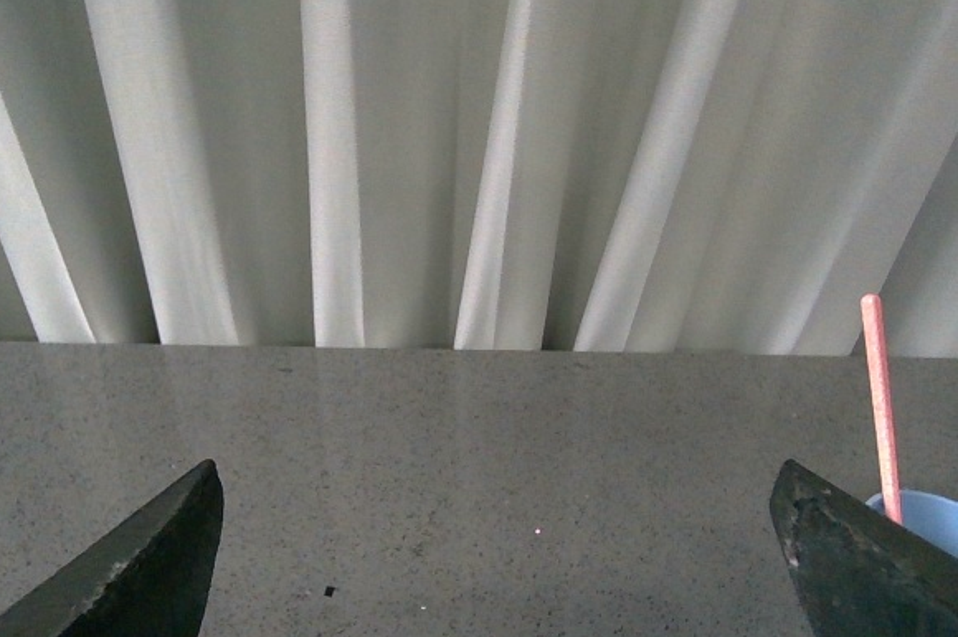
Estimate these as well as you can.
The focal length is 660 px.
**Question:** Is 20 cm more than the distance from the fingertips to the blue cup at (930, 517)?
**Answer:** Nope.

